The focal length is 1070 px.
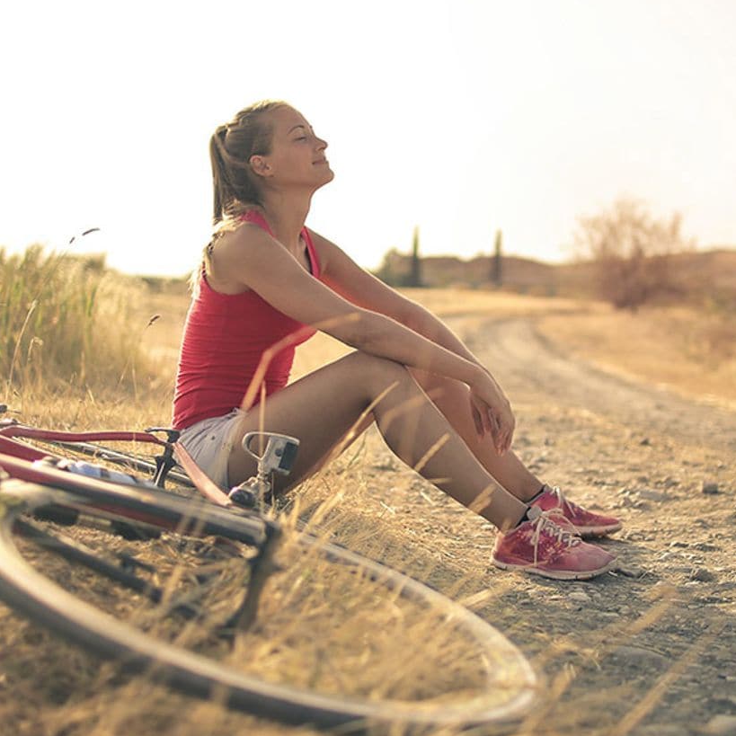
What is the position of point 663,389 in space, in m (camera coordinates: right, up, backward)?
(3.60, -0.26, -12.92)

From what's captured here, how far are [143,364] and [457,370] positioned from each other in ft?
13.1

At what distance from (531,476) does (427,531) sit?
56 cm

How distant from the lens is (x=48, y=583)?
1.75 m

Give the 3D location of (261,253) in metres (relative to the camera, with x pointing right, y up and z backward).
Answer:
(-0.33, 0.36, -3.34)

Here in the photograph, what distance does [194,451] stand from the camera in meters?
3.51

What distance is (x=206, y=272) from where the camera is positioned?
357 centimetres

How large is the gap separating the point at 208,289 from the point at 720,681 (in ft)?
6.49

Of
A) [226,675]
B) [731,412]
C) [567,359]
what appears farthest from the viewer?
[567,359]

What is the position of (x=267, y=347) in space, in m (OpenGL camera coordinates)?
(-0.34, 0.07, -3.58)

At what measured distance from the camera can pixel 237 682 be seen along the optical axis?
1608 millimetres

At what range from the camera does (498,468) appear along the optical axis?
3.83 meters

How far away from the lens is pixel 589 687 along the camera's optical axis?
2.58 m

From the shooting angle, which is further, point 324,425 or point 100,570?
point 324,425

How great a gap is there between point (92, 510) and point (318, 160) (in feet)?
5.63

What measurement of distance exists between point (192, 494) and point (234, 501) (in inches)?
39.2

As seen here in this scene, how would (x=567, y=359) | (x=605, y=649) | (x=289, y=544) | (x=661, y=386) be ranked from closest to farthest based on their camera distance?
(x=289, y=544) → (x=605, y=649) → (x=661, y=386) → (x=567, y=359)

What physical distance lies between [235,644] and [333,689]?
0.69 feet

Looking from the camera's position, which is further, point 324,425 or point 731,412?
point 731,412

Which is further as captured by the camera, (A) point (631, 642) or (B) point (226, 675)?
(A) point (631, 642)

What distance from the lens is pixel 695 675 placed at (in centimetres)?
280

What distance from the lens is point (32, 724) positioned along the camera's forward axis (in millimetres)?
1950

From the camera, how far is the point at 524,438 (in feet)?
24.8
